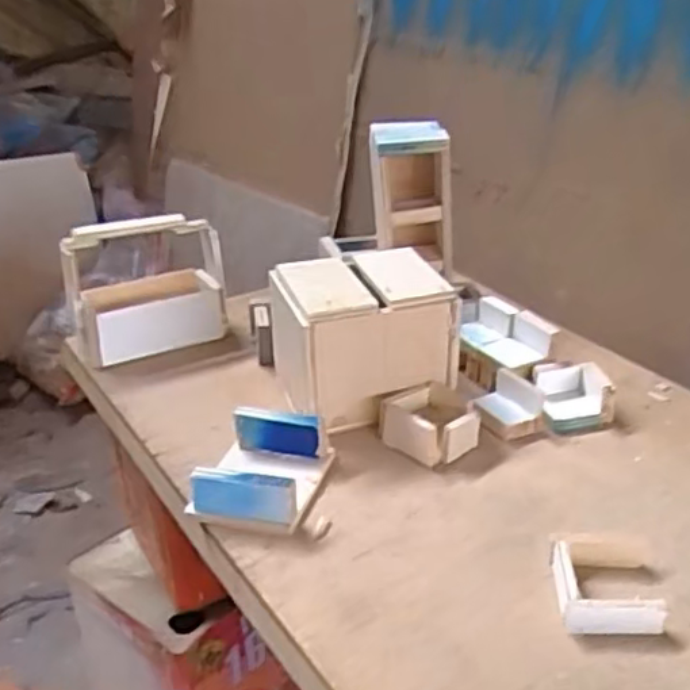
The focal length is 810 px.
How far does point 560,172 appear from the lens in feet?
3.910

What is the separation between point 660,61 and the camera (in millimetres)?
1054

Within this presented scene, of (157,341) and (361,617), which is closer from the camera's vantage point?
(361,617)

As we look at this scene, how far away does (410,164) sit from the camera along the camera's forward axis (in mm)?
948

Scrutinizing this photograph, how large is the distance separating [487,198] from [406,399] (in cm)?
61.6

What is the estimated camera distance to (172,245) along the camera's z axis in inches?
83.84

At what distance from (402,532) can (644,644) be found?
0.694 ft

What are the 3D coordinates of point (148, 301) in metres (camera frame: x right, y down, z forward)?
(-0.222, -0.050, 0.957)

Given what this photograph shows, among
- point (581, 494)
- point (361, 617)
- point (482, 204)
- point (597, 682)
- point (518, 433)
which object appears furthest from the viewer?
point (482, 204)

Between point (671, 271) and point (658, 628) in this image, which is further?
point (671, 271)

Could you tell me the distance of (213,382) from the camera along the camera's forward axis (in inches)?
36.46

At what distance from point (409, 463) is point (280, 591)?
193 mm

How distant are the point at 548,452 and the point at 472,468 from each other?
0.078m

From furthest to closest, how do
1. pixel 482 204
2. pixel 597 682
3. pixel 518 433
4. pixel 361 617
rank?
pixel 482 204
pixel 518 433
pixel 361 617
pixel 597 682

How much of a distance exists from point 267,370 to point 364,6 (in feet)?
3.264

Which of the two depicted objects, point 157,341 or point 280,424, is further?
point 157,341

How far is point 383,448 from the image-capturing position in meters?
0.791

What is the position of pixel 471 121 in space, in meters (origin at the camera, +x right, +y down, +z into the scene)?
(0.222, -0.389, 1.394)

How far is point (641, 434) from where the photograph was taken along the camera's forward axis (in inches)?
30.87

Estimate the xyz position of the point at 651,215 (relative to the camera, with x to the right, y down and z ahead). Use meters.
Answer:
(0.420, -0.177, 1.071)

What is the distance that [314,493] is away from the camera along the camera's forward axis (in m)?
0.721

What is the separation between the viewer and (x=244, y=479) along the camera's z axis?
0.678 meters

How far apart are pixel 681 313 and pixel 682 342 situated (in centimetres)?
4.1
